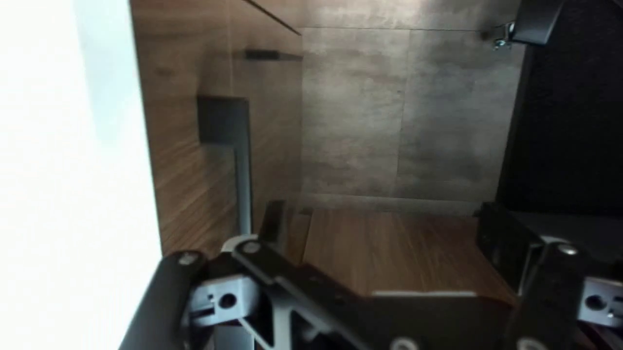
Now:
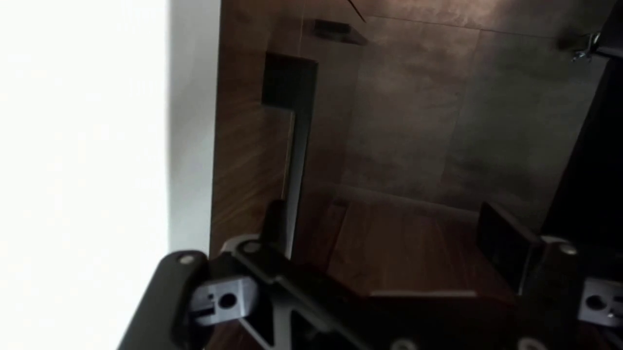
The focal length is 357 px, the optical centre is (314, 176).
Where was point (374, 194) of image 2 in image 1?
[336, 197]
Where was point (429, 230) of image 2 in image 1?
[392, 225]
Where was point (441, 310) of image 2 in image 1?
on the gripper
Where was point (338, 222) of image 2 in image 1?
[304, 232]
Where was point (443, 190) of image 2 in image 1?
[400, 184]
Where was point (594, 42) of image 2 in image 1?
[510, 30]
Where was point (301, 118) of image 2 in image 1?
[240, 153]
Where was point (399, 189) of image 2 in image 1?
[359, 189]
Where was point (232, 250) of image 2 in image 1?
on the gripper
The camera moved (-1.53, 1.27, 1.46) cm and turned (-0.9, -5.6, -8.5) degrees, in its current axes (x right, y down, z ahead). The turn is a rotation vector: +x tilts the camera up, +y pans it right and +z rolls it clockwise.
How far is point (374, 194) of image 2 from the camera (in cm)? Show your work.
Match in image 1: (336, 197)
Lens distortion: small
Without the rotation = (336, 197) rotated by (0.9, 5.6, 8.5) degrees = (368, 197)
Shift in x = 368 - 374 = -6 px, too small to triangulate
Depth ≈ 105.3 cm
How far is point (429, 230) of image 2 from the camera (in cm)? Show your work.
Match in image 1: (392, 225)
Lens distortion: small
Without the rotation = (392, 225) rotated by (0.9, 5.6, 8.5) degrees = (421, 234)
Shift in x = 421 - 429 = -8 px, too small to triangulate
Depth ≈ 84.2 cm
